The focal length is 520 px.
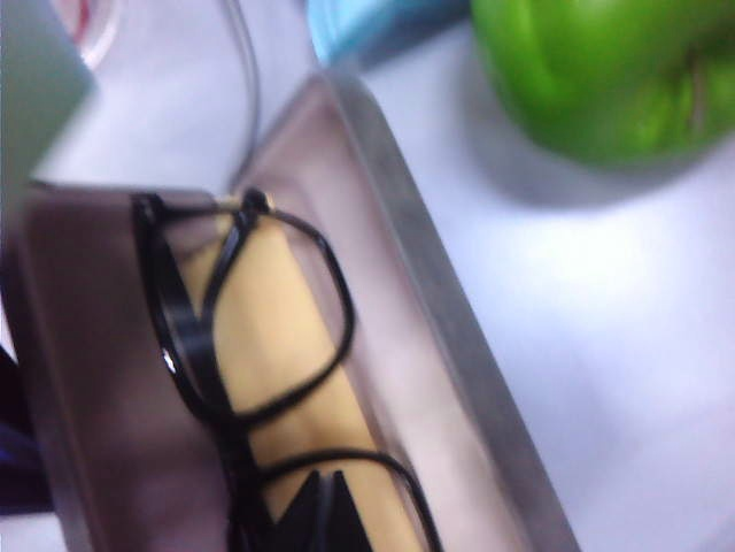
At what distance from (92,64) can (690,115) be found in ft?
0.662

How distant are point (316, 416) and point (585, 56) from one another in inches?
4.34

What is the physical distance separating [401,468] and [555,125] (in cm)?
9.6

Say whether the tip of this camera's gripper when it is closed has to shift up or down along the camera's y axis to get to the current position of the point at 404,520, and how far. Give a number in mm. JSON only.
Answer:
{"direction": "down", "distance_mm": 29}

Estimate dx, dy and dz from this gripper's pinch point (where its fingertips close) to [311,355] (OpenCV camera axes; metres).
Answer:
(-0.009, -0.013, 0.057)

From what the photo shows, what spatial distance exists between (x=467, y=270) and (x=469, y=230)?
13 mm

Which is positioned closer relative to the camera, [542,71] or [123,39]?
[542,71]

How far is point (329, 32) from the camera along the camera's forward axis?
15.5 centimetres

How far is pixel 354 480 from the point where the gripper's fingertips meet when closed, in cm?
5.2

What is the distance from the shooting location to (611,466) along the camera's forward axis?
148mm

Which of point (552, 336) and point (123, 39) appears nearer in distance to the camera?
point (552, 336)

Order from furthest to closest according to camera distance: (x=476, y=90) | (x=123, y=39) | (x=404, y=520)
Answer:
(x=123, y=39), (x=476, y=90), (x=404, y=520)

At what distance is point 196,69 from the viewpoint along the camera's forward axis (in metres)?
0.191

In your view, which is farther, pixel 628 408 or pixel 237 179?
pixel 237 179

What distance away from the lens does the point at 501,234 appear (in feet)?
0.531

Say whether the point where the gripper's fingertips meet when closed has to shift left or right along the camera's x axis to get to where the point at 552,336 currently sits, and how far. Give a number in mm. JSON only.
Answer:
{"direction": "right", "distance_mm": 62}

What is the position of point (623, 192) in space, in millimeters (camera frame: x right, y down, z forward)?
(74, -24, 156)

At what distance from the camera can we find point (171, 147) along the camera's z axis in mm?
189

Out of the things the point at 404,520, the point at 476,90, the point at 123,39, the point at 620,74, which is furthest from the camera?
the point at 123,39

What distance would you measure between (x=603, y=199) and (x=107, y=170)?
0.171 m

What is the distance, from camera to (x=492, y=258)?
16.2 cm

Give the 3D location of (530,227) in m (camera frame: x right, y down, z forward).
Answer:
(0.048, -0.014, 0.161)

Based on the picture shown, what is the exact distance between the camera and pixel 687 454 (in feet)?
0.474

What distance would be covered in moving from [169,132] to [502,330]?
136 millimetres

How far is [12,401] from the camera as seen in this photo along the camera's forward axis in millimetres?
117

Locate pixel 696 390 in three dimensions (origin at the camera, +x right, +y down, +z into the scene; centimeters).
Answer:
(9.0, 3.2, 14.6)

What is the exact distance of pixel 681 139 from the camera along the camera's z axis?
120 millimetres
